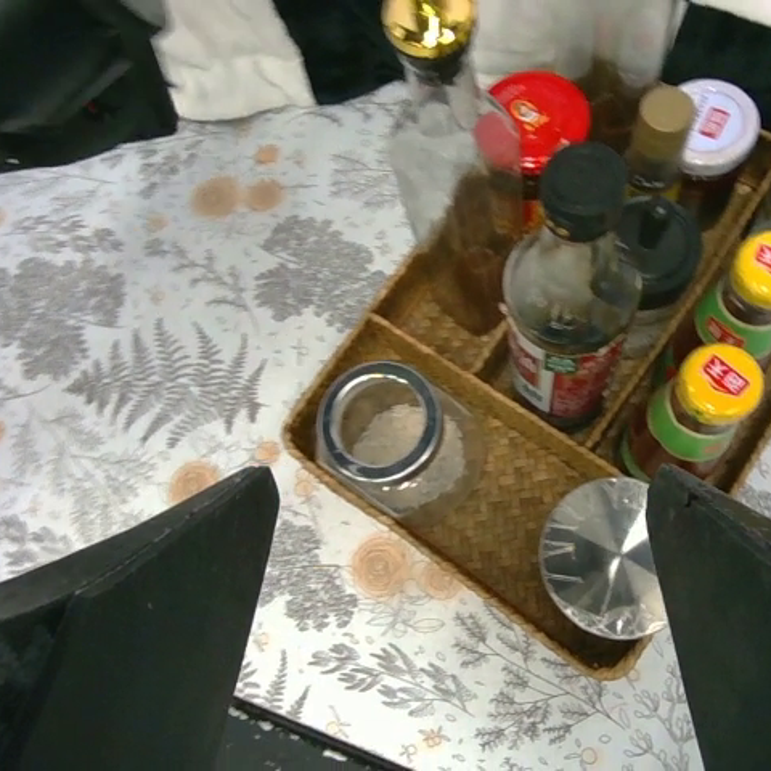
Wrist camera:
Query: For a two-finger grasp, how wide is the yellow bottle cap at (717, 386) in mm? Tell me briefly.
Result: 33mm
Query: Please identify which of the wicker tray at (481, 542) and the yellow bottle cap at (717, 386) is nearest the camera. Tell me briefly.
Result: That's the yellow bottle cap.
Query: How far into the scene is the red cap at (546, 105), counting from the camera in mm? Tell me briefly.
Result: Roughly 392mm.
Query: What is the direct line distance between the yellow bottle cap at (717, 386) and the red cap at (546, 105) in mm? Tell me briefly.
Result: Around 203mm.
